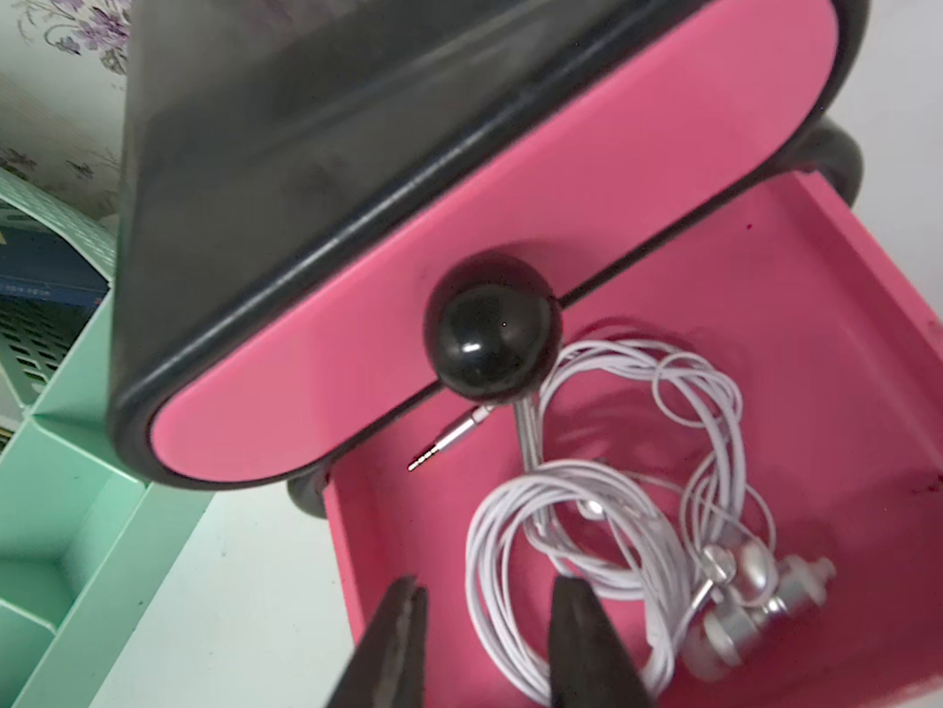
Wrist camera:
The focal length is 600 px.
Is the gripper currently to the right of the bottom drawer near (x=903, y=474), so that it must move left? No.
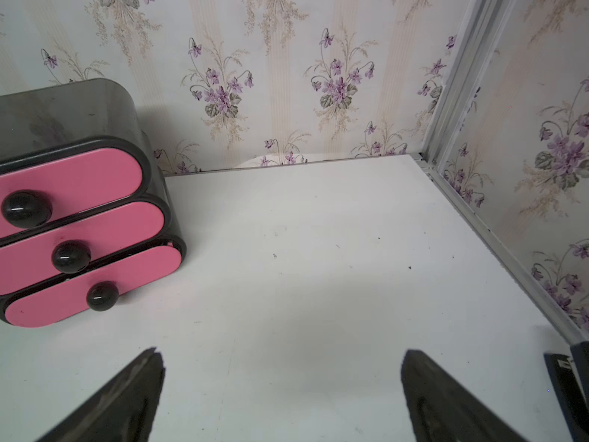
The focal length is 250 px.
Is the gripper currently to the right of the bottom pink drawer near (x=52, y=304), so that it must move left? Yes.
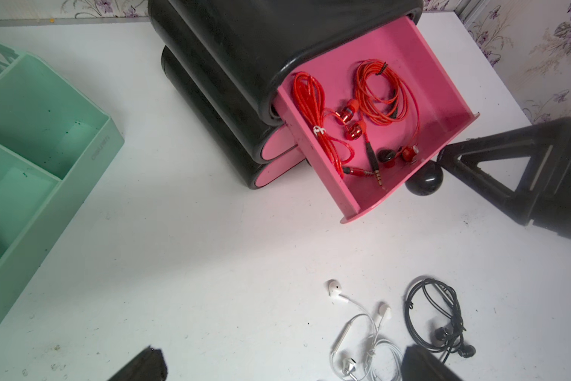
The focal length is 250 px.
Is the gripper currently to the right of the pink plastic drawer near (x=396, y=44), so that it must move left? No.
